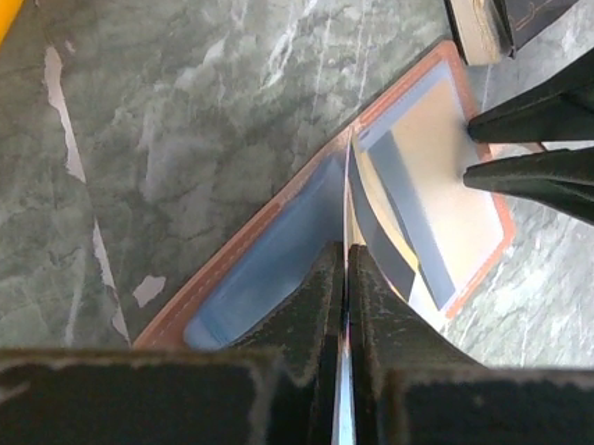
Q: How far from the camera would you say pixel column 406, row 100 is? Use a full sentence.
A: Along the camera's viewing axis, pixel column 406, row 100 is 7.6 inches out.
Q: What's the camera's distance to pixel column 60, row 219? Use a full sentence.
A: Relative to the camera, pixel column 60, row 219 sits at a depth of 5.2 inches.
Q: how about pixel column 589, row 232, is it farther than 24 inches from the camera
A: No
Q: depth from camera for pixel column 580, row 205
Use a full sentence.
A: Measured from the camera, pixel column 580, row 205 is 7.6 inches away.
